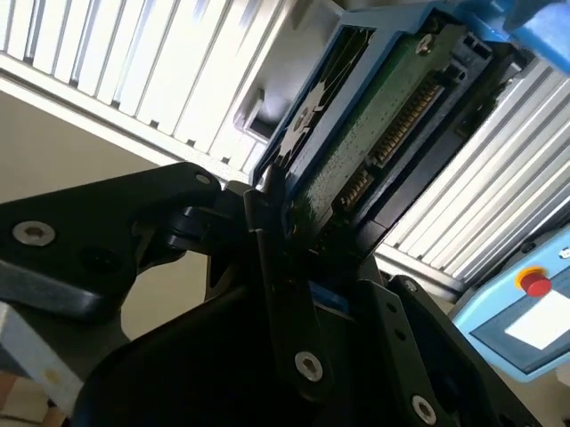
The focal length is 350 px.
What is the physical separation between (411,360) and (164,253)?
0.068 meters

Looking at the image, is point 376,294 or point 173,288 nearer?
point 376,294

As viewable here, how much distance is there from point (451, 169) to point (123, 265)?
1.306ft

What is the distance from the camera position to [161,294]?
146.9 centimetres

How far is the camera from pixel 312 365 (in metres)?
0.065

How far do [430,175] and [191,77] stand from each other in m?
0.301

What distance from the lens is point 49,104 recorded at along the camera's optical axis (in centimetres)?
34.2

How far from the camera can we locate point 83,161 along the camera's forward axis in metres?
1.237

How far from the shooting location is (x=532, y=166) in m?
0.396

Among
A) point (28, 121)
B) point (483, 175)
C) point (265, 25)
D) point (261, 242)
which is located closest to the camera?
point (261, 242)

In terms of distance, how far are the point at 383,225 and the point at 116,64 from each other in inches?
12.95

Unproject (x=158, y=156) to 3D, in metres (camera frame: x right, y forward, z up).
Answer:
(-0.135, 0.373, 0.065)

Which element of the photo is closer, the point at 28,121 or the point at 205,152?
the point at 205,152

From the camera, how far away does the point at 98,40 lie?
12.46 inches

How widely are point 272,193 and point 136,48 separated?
277mm

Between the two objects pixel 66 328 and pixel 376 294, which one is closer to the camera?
pixel 66 328

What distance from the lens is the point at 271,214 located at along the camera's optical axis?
11.1 cm

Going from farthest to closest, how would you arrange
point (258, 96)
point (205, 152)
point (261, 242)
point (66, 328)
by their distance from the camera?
point (205, 152)
point (258, 96)
point (261, 242)
point (66, 328)

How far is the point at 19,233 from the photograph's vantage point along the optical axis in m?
0.062

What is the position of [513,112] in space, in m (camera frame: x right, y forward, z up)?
(0.238, 0.364, 0.109)

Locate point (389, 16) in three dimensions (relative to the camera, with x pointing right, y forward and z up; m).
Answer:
(0.034, 0.114, 0.065)

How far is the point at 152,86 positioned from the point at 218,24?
8.7 centimetres

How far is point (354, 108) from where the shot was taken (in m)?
0.113
